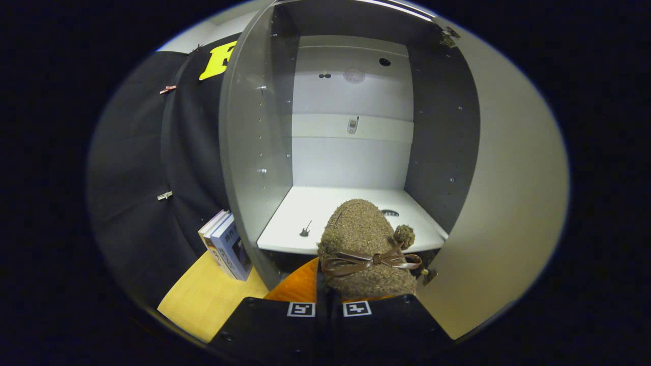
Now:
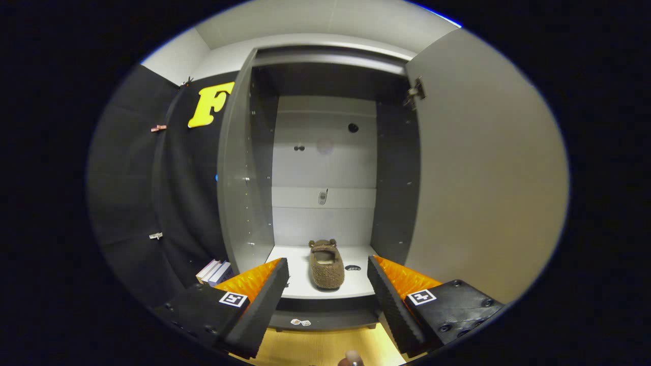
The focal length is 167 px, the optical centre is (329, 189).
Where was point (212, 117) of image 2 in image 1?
[225, 66]
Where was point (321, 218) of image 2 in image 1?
[351, 150]
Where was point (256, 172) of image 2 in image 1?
[276, 90]
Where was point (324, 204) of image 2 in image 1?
[354, 133]
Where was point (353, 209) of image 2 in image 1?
[387, 144]
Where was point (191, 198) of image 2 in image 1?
[203, 147]
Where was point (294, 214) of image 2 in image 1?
[318, 147]
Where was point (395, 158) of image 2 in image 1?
[436, 86]
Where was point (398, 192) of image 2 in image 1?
[443, 120]
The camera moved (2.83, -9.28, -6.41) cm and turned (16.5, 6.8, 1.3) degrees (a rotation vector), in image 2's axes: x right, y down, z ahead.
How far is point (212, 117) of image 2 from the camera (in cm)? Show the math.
In image 1: (225, 66)
Lens distortion: too large to triangulate
Depth by eye ≈ 59.3 cm
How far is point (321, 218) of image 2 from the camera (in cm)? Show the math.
In image 1: (351, 150)
Lens distortion: too large to triangulate
Depth by eye ≈ 52.8 cm
